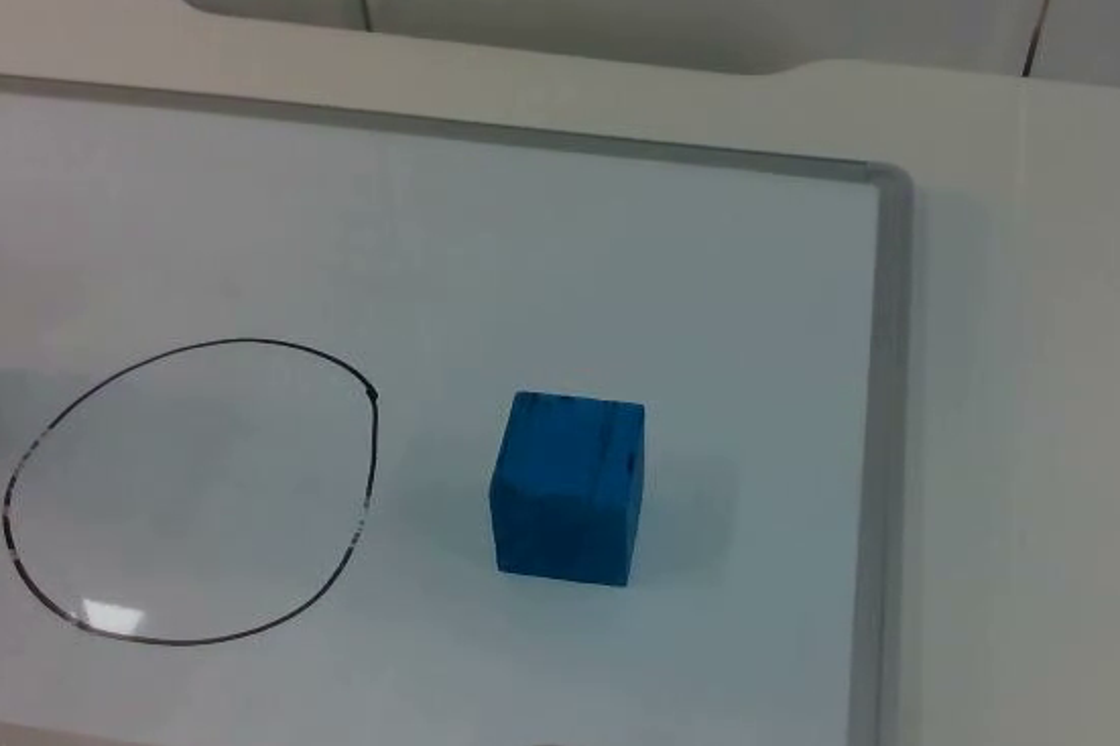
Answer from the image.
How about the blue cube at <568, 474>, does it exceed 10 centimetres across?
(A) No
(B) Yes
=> A
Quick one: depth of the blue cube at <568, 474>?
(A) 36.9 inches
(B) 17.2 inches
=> B
